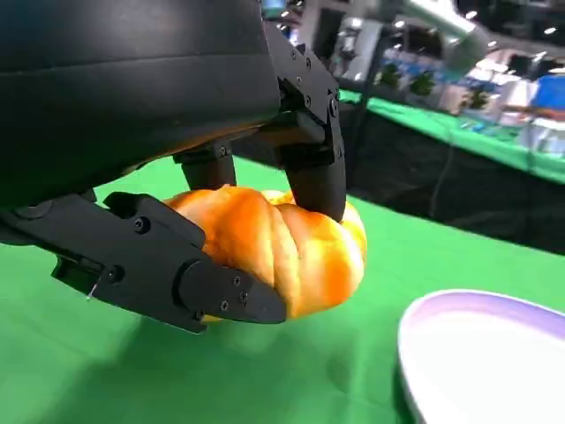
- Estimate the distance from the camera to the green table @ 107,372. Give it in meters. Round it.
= 0.16
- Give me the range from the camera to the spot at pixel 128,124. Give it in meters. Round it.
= 0.06
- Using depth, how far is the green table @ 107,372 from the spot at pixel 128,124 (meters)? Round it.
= 0.14
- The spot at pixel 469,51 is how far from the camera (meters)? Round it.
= 1.34
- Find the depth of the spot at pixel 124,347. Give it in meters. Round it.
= 0.17
